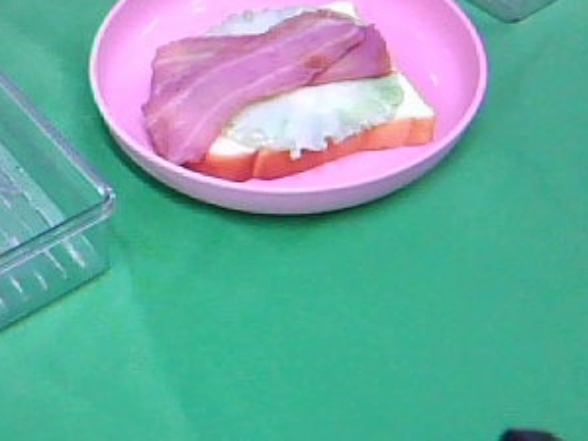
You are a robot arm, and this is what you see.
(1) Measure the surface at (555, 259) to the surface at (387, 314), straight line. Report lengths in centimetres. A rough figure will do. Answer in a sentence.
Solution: The actual distance between the surface at (555, 259) and the surface at (387, 314) is close to 9 cm.
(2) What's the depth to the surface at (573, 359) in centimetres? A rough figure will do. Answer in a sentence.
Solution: In this image, the depth of the surface at (573, 359) is roughly 44 cm.
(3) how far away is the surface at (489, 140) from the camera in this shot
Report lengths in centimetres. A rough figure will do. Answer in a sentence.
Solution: The surface at (489, 140) lies at roughly 53 cm from the camera.
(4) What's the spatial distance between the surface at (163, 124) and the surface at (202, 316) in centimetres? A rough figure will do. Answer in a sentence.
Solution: The 3D distance between the surface at (163, 124) and the surface at (202, 316) comes to 11 cm.
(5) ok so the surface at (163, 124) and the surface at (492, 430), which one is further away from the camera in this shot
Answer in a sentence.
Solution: Checking the surface at (163, 124) against the surface at (492, 430), the farther from the camera turns out to be the surface at (163, 124).
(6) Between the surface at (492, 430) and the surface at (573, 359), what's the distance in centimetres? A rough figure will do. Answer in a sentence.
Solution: Measured point to point, the surface at (492, 430) and the surface at (573, 359) are 5 cm apart.
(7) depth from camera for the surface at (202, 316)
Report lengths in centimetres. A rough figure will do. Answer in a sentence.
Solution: Relative to the camera, the surface at (202, 316) sits at a depth of 44 cm.
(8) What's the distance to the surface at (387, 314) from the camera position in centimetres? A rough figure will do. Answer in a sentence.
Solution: As far as I can tell, the surface at (387, 314) is 45 cm from the camera.
